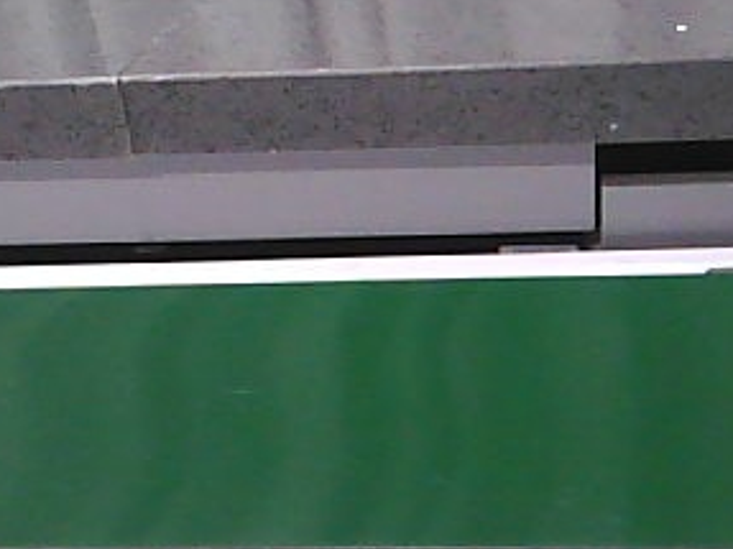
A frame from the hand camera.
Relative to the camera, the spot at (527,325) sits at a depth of 40 centimeters.
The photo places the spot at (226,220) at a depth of 63 centimeters.
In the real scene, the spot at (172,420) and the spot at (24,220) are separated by 30 centimeters, point to point.
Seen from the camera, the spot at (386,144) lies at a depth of 59 centimeters.
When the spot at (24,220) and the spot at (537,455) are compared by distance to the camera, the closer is the spot at (537,455).
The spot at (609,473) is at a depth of 33 centimeters.
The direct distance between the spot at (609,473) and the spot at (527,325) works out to 8 centimeters.
